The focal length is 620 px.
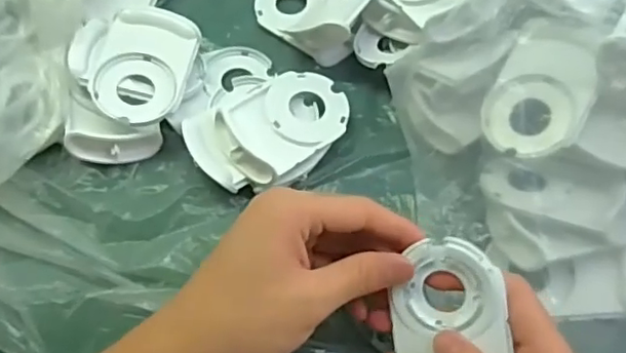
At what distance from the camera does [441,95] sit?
396mm

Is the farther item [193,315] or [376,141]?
[376,141]

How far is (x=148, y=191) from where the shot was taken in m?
0.39

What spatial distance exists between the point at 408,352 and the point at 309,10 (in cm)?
25.8

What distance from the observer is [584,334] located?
355 millimetres

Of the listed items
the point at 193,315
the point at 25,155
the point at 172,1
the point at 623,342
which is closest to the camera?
the point at 193,315

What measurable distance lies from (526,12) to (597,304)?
16.9 centimetres

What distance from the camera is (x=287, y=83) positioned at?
1.318 ft

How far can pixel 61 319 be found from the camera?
33.6 centimetres

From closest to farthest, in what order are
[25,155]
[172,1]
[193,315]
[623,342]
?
1. [193,315]
2. [623,342]
3. [25,155]
4. [172,1]

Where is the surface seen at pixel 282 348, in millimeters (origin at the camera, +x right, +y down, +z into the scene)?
(-14, 77, 279)

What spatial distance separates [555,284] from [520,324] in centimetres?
8.1

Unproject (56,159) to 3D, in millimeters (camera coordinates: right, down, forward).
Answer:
(-168, -11, 408)

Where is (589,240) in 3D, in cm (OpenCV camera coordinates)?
(15.1, 3.5, 33.9)

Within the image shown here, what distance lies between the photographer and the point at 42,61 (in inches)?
15.51

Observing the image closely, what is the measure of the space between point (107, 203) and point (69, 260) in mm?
41

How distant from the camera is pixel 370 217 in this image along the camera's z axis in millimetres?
301

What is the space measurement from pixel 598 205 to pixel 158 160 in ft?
0.89

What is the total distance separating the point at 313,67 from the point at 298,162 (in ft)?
0.31

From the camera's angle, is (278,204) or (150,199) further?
(150,199)

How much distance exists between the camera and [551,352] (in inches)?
10.94

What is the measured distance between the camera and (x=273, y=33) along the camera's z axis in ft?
1.48
